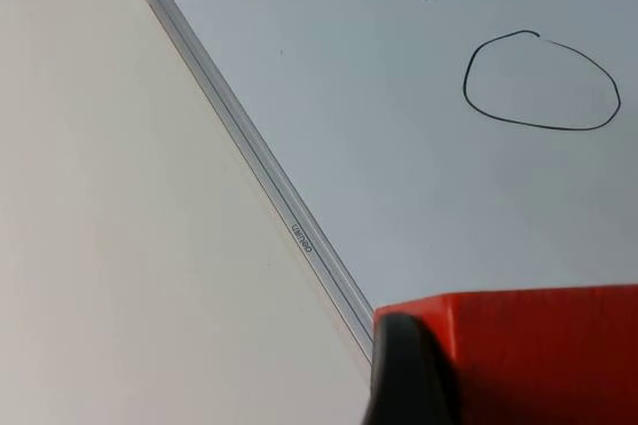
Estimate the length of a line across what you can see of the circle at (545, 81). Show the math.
True size: about 10.7 cm
Edge pixels: (466, 68), (618, 93)
Apparent size = sqrt((618 - 466)^2 + (93 - 68)^2) = 154 px
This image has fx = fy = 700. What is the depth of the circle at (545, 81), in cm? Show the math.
Depth = focal length * true size / apparent size = 700 * 10.7 / 154 = 48.6 cm
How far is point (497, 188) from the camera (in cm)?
46.0
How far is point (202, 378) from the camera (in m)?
0.40
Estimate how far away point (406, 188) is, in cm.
46.2
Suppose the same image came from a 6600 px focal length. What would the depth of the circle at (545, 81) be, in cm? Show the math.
Depth = focal length * true size / apparent size = 6600 * 10.7 / 154 = 458.6 cm
